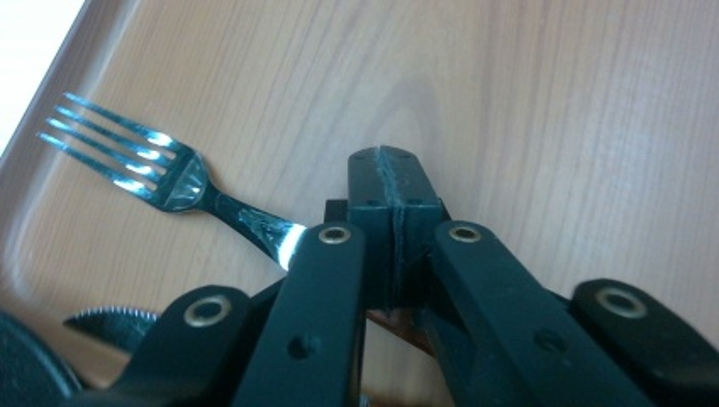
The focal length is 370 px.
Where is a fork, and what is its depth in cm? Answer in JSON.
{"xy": [156, 167], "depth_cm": 13.1}
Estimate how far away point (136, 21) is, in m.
0.155
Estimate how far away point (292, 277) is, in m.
0.065
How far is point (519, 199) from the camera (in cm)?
10.1
